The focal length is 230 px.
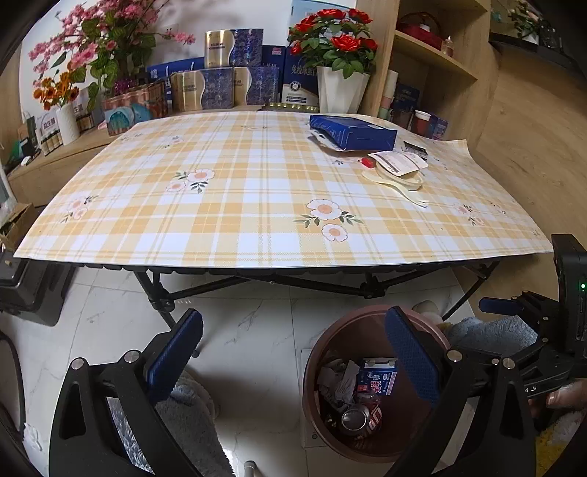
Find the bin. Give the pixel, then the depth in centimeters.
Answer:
(352, 327), 35.2 centimeters

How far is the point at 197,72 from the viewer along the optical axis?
22.99 inches

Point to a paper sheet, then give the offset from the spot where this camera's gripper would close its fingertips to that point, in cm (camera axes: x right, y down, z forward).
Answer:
(398, 169), offset (17.5, -15.7, 19.6)

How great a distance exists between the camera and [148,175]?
0.911 ft

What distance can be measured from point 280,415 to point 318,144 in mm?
650

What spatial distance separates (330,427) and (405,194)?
1.498ft

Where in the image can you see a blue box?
[354, 130]

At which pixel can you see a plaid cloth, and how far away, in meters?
(228,206), 0.239 meters

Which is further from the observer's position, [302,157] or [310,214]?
[302,157]

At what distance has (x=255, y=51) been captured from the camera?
587mm

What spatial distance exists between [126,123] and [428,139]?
107.5 cm

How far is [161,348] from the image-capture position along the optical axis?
6.9 centimetres

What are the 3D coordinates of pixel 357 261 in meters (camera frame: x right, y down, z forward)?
(0.061, 0.016, 0.201)

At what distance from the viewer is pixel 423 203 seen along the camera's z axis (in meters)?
0.297

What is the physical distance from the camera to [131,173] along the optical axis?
0.926 feet

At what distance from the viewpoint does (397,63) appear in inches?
27.70

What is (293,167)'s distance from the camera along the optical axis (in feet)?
1.044

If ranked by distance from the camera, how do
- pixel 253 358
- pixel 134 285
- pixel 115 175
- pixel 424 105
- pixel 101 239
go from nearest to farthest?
pixel 101 239 < pixel 115 175 < pixel 253 358 < pixel 134 285 < pixel 424 105

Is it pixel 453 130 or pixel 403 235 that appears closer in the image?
pixel 403 235

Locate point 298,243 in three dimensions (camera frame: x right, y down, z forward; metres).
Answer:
(0.006, 0.000, 0.211)

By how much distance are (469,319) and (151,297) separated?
64.8 cm
